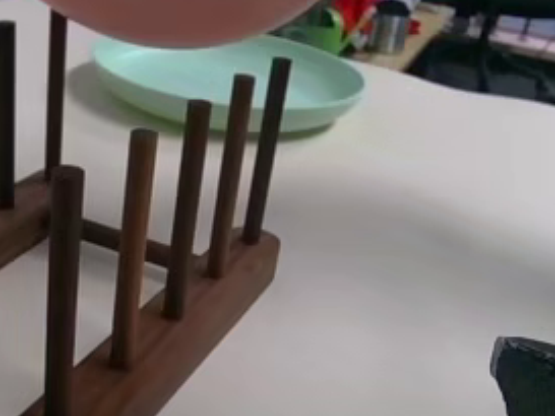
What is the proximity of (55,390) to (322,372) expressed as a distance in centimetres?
11.7

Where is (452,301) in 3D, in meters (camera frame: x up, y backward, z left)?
(-0.041, -0.362, -0.074)

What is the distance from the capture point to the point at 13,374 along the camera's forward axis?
0.256 metres

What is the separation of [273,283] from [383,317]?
48 millimetres

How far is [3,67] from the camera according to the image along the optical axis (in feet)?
1.008

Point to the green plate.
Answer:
[232,80]

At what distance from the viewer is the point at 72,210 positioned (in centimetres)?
18.7

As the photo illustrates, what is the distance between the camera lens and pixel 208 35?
0.939ft

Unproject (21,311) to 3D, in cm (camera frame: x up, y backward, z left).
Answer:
(-3.9, -29.2, 9.6)

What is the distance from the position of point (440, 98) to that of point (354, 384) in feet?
1.326

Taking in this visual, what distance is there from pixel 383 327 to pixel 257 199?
7.2cm

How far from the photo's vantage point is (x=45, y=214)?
1.130ft

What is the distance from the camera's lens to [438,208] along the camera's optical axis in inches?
17.98

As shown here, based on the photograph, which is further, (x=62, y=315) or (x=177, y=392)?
(x=177, y=392)

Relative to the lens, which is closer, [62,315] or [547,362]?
[547,362]

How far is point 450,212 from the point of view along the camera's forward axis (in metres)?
0.454

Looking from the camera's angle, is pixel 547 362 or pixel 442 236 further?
pixel 442 236

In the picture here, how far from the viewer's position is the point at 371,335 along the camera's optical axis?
0.325 meters
